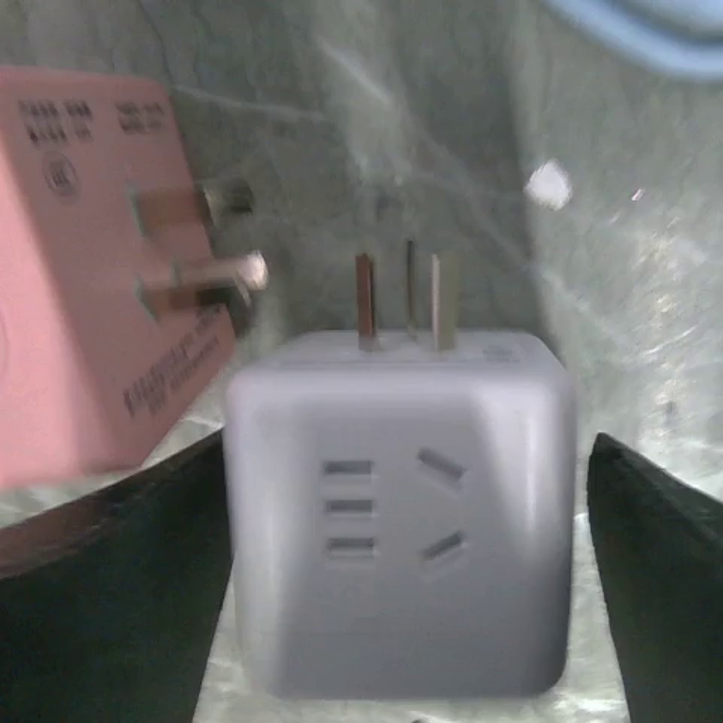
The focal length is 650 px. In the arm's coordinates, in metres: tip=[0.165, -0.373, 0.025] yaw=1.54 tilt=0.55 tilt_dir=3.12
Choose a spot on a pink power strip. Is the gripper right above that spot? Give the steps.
Pink power strip: pixel (5, 375)
Where the gripper would land: (417, 441)
Offset right in the picture ~ -0.055 m
Offset up in the picture ~ 0.033 m
Picture right, in the arm's axes = (cos(yaw), sin(yaw)) = (cos(1.54), sin(1.54)) = (0.031, 1.000)
Picture up, in the arm's axes = (-sin(yaw), cos(yaw)) = (-1.000, 0.031)
Move = offset right * picture right + offset up * picture up = -0.055 * (0.031, 1.000) + 0.033 * (-1.000, 0.031) = (-0.035, -0.054) m
Goal = tip + move = (0.165, -0.373) + (-0.035, -0.054) = (0.130, -0.427) m
Length of the move = sqrt((-0.035)**2 + (-0.054)**2) = 0.064 m
Lined up (within 0.02 m)? 0.064 >= 0.02, so no
